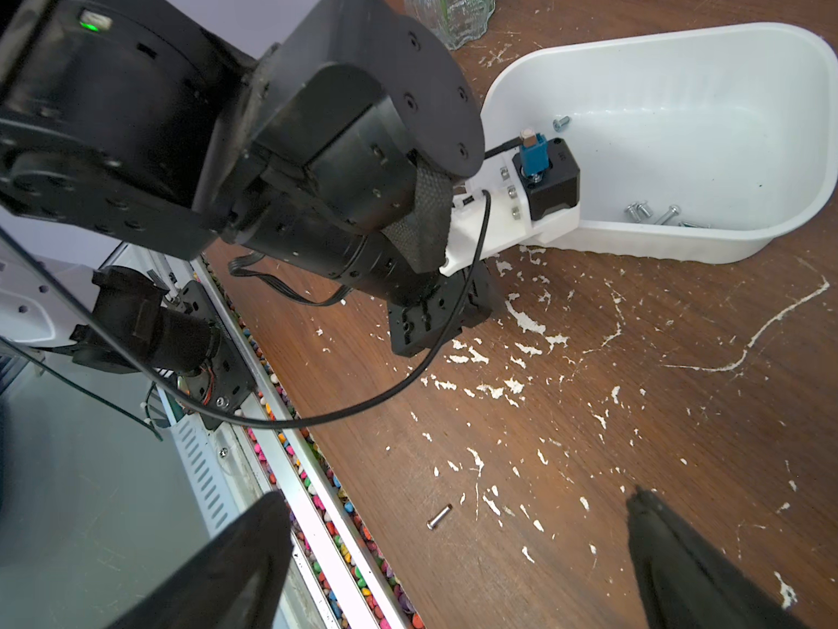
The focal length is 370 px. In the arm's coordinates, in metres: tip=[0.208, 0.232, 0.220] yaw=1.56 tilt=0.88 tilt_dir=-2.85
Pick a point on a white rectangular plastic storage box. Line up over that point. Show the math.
White rectangular plastic storage box: pixel (704, 125)
Where the gripper would land: (549, 477)
Error right in the picture ≈ 0.154 m
Error up in the picture ≈ 0.266 m
Picture right, in the arm's axes = (cos(yaw), sin(yaw)) = (cos(1.56), sin(1.56)) = (0.011, 1.000)
Picture up, in the arm's axes = (-sin(yaw), cos(yaw)) = (-1.000, 0.011)
Move = error right · picture right + error up · picture up = 0.154 · (0.011, 1.000) + 0.266 · (-1.000, 0.011) = (-0.264, 0.157) m
Target = tip + move = (0.208, 0.232) + (-0.264, 0.157) = (-0.056, 0.389) m
Distance to move = √((-0.264)² + 0.157²) = 0.307 m
Lined up already (within 0.02 m)? 0.307 ≥ 0.02, so no
